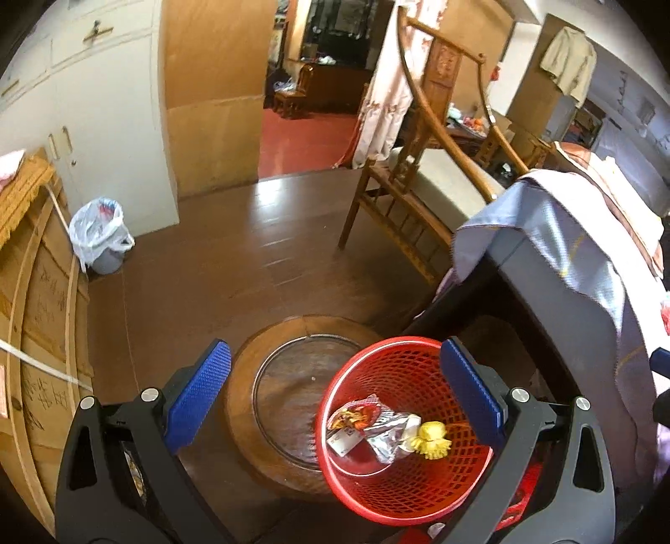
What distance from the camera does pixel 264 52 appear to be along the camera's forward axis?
900 millimetres

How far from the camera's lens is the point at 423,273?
76.8 centimetres

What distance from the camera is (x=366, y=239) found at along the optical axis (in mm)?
1234

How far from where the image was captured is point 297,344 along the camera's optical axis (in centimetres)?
42.4

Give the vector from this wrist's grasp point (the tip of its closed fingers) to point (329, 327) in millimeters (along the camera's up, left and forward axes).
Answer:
(-71, 13, 330)

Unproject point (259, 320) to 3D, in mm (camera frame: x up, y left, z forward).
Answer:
(-179, 266, 847)

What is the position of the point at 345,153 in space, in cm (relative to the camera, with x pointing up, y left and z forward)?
(98.2, -7.2, 205.8)

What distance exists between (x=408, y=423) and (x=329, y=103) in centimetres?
339.8

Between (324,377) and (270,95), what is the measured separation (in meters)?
3.405

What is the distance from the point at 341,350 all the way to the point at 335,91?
325.9 centimetres

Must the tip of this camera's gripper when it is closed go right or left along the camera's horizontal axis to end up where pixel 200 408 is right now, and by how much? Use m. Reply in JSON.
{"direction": "left", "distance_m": 0.050}

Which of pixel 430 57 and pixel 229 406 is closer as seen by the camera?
pixel 229 406

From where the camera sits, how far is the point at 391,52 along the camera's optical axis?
3.746ft

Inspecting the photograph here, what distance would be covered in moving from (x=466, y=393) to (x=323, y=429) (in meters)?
0.156

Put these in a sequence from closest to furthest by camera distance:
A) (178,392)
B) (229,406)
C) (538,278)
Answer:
(178,392), (538,278), (229,406)

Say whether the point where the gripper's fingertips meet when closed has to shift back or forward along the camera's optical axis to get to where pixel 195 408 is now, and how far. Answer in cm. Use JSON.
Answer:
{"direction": "back", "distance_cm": 5.9}

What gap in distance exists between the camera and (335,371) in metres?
0.407

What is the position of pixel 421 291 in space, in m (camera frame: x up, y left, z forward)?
(-0.099, -0.371, 1.089)

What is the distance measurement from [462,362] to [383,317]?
0.905 meters

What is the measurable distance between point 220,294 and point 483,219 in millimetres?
872

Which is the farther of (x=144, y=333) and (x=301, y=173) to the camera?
(x=301, y=173)

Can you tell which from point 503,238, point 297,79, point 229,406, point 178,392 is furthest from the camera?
point 297,79

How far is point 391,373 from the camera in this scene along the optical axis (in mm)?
316

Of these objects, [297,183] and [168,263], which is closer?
[168,263]

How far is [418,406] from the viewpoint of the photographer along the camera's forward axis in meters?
0.323

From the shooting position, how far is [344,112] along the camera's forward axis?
292.8 centimetres

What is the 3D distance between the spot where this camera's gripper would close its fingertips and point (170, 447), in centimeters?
9.6
